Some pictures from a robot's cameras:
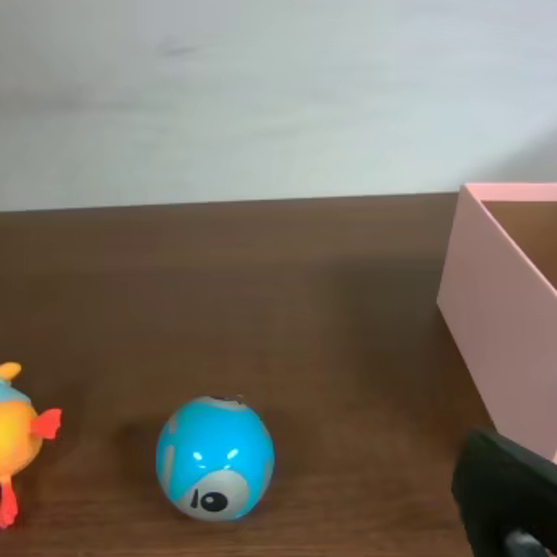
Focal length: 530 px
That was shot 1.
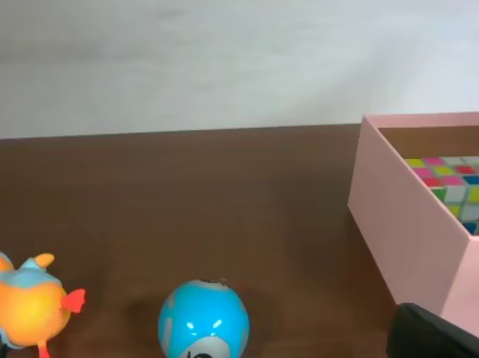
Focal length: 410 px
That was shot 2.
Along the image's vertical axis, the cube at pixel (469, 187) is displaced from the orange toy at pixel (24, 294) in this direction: up.
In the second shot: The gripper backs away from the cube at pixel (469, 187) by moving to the left.
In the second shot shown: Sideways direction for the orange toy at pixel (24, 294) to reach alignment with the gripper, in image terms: right.
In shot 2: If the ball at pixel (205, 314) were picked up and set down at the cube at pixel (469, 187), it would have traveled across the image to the right.
